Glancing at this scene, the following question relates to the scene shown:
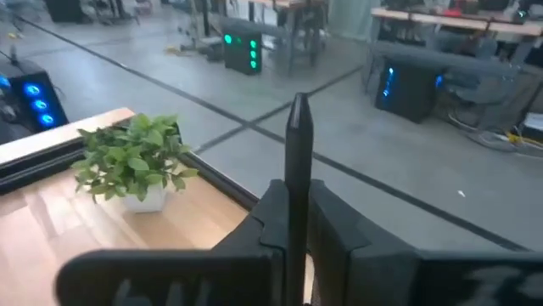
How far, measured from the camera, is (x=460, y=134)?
235.0 centimetres

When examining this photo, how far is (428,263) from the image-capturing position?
1.46 inches

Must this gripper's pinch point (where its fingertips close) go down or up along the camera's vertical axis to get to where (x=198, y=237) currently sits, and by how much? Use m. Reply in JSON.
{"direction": "down", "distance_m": 0.111}

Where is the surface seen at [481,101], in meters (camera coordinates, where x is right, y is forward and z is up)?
(1.918, 2.474, 0.447)

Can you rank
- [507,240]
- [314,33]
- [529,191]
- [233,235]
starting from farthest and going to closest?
[314,33], [529,191], [507,240], [233,235]

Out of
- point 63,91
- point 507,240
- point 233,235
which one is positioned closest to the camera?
point 233,235

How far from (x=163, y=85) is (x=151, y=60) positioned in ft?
3.281

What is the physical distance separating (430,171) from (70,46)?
532.2cm

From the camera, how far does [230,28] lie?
11.080 feet

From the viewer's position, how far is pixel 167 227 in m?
0.423

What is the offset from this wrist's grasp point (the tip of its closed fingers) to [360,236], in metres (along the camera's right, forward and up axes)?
(0.011, -0.044, -0.002)

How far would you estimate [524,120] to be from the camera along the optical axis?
2327 mm

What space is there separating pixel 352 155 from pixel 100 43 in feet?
15.216

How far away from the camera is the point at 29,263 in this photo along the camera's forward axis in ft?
1.209

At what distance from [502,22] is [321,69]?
1938 mm

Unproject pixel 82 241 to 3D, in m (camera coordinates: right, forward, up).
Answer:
(-0.275, 0.398, -0.133)

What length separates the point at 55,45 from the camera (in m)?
4.418

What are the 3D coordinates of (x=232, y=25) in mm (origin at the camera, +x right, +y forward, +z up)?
(-480, 3419, 1566)

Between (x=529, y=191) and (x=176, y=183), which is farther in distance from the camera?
(x=529, y=191)

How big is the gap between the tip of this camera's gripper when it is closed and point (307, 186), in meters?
0.012

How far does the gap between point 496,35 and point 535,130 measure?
85.3 centimetres

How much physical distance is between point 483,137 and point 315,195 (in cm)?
283.8

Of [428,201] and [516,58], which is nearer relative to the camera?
[428,201]

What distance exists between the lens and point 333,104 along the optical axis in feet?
9.138

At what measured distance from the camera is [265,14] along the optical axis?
12.582 ft

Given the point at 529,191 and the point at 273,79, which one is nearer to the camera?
the point at 529,191

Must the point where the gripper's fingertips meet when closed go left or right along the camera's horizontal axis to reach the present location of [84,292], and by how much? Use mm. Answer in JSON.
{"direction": "left", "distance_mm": 34}
